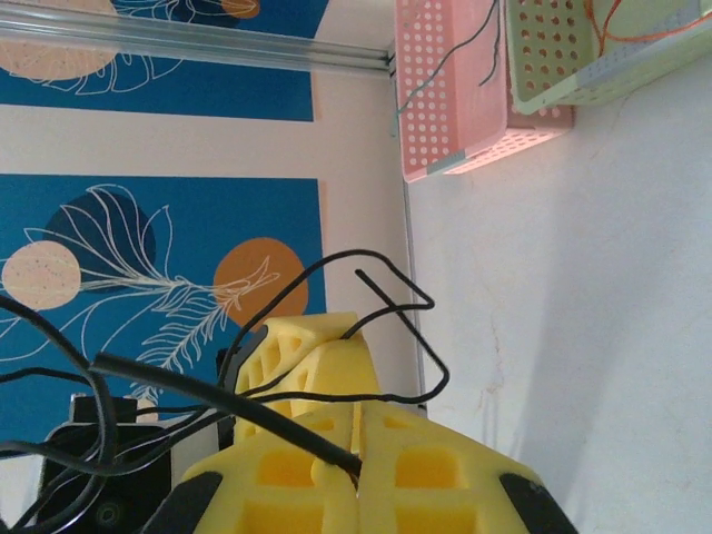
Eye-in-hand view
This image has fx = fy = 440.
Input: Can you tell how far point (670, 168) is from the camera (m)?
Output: 0.320
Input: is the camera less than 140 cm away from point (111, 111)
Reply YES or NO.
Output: YES
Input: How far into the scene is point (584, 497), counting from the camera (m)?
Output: 0.407
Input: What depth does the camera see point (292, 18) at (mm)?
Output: 722
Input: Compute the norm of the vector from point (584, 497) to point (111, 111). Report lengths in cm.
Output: 82.5
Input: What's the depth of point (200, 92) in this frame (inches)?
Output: 29.6
